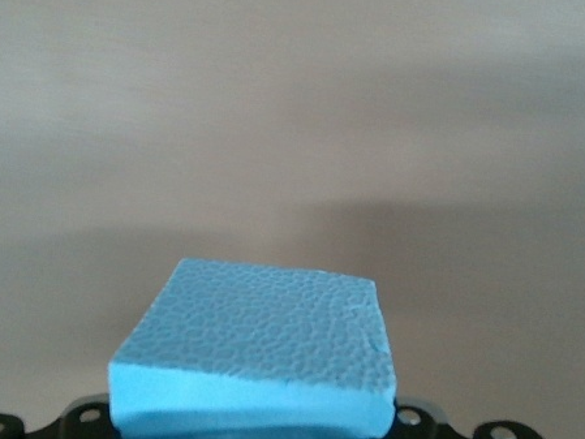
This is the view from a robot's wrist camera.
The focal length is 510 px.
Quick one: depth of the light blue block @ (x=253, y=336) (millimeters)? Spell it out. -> one hundred nineteen millimetres
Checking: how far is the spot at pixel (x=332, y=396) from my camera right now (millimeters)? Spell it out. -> one hundred six millimetres
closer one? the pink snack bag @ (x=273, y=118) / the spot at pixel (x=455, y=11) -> not in view
